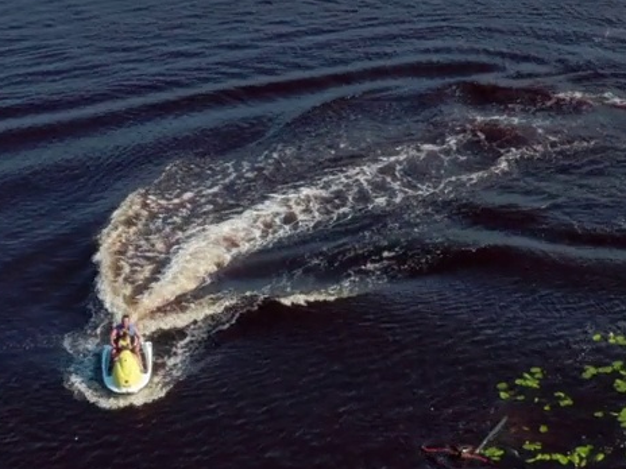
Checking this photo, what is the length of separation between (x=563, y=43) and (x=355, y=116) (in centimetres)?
974

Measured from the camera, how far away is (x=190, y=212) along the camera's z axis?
43090 millimetres

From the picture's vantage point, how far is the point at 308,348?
121 ft

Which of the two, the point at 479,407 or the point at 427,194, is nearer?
the point at 479,407

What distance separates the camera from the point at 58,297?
40250 millimetres

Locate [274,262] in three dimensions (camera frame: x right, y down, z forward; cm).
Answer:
(-118, 89, 4051)

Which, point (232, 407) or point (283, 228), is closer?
point (232, 407)

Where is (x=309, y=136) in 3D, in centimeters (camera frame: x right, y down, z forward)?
(-7, -356, 4673)

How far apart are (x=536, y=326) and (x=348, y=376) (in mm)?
5679

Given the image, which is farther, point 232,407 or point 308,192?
point 308,192

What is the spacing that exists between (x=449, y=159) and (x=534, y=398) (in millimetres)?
13072

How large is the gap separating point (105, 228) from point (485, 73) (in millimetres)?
16316

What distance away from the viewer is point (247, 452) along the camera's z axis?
33450 millimetres

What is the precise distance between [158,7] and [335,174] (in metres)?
16.7

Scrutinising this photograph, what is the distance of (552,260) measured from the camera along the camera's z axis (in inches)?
1516

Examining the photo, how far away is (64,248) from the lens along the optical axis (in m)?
42.1

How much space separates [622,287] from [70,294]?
17.0 m

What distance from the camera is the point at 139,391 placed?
36018 mm

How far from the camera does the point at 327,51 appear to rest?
51.9m

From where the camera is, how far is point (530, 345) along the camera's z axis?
3544 centimetres

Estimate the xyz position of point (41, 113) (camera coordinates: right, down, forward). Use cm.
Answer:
(-1002, -446, 4948)
